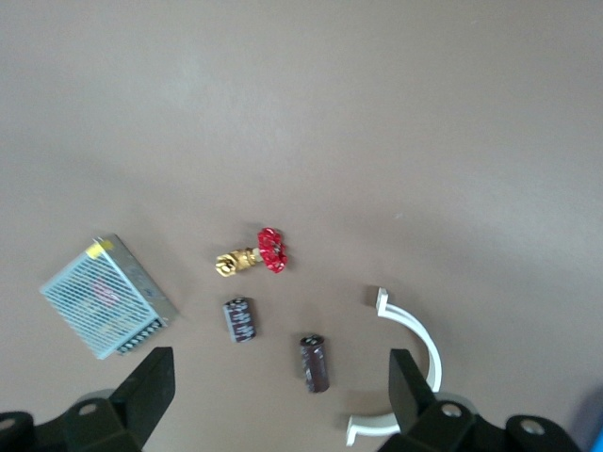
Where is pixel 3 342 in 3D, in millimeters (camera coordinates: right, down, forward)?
(-406, 151, 488)

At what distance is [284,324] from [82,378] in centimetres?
28.9

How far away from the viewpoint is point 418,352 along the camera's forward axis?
1.464 ft

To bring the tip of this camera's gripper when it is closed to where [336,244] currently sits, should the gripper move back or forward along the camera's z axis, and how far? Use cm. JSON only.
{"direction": "forward", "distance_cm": 26.7}

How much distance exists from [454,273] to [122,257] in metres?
0.39

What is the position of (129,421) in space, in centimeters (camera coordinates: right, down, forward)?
(-5.5, 6.1, 11.5)

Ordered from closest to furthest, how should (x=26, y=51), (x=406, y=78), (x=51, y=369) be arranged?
(x=406, y=78), (x=26, y=51), (x=51, y=369)

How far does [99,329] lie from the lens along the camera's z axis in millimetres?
433

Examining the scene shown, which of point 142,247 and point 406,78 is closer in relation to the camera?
point 406,78

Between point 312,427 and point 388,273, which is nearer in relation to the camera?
point 388,273

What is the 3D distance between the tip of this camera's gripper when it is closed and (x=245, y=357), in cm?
32.4

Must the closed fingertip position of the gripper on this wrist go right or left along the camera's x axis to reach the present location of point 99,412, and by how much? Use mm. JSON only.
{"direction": "left", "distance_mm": 48}

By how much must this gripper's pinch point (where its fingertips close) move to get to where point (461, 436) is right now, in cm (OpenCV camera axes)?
(5.1, -0.9, -7.1)

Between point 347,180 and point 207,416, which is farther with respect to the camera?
point 207,416

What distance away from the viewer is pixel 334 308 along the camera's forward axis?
0.45 m

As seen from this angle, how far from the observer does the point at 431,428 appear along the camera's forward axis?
9.6 cm

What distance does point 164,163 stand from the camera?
1.410 ft

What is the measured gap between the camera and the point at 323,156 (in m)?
0.41

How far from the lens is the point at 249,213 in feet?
1.42

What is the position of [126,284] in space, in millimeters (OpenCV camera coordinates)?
(-205, 63, 420)

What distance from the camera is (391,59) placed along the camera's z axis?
392 millimetres

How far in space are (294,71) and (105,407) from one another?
1.232 feet

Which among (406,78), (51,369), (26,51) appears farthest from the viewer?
(51,369)

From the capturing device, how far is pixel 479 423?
10.2cm

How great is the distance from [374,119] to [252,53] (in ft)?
0.50

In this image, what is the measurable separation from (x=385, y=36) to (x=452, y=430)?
15.54 inches

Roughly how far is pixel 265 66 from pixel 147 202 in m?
0.21
